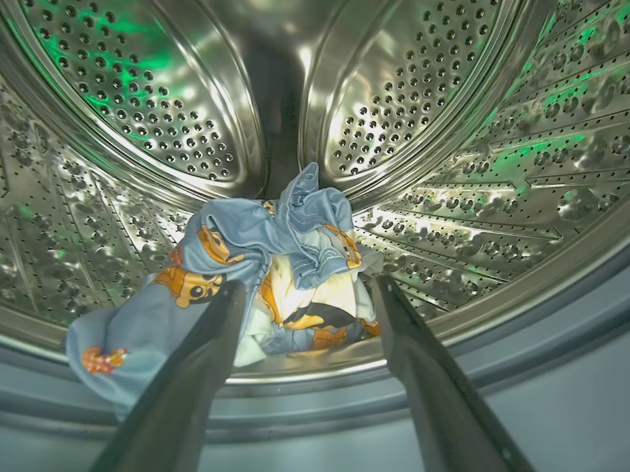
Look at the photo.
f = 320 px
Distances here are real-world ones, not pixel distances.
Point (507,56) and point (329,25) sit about 0.18m from each other.
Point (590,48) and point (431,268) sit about 0.23m from each other.
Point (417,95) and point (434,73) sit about 0.03m from each other.
